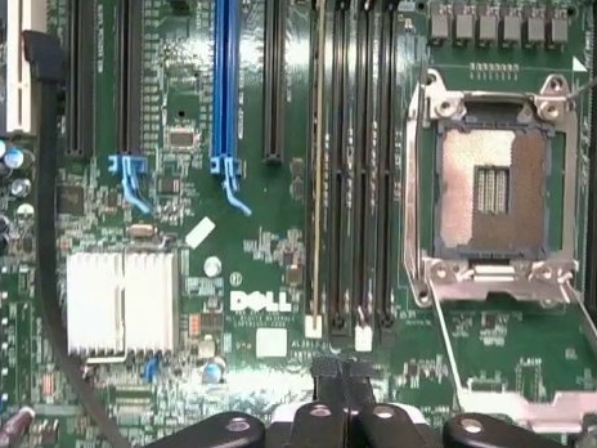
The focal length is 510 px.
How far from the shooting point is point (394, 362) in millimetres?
224

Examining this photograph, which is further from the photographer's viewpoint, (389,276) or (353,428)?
(389,276)

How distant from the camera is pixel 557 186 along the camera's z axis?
22.0 centimetres

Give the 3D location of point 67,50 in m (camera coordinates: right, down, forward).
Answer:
(-0.095, -0.071, 0.208)

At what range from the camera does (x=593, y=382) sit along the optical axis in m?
0.226

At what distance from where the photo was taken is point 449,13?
21.6cm

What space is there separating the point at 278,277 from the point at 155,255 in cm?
5.3

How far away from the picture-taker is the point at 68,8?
209 millimetres

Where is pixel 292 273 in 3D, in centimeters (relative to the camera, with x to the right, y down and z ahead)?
(-0.2, 2.1, 22.1)

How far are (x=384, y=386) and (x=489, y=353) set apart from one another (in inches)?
1.95

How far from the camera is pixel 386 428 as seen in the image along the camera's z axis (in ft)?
0.330

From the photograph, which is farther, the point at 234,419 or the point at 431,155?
the point at 431,155

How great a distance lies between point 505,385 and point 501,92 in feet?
0.427

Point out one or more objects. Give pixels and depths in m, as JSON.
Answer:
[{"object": "bare processor socket", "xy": [492, 189], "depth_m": 0.219}, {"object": "motherboard", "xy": [223, 234], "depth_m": 0.220}, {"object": "small heatsink", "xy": [121, 303], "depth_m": 0.212}]

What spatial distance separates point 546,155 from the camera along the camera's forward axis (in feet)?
0.714

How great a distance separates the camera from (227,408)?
228 mm

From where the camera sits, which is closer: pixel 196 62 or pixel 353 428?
pixel 353 428

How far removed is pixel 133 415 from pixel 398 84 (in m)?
0.185
